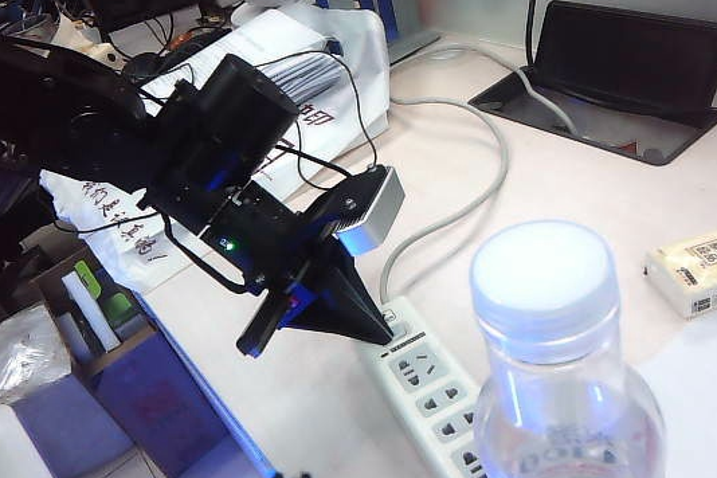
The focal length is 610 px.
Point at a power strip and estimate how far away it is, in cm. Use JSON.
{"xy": [430, 392], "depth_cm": 42.2}
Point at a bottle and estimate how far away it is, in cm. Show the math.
Position in the image: (568, 423)
Opposite edges: (480, 397), (650, 393)
Size in the image = √((650 − 480)² + (397 − 393)²) = 170 px
Real size ≈ 5.5 cm
Depth = focal length × real size / size in the image = 610 × 5.5 / 170 = 19.7 cm
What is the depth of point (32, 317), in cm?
149.0
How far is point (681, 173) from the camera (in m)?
0.576
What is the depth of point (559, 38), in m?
0.746
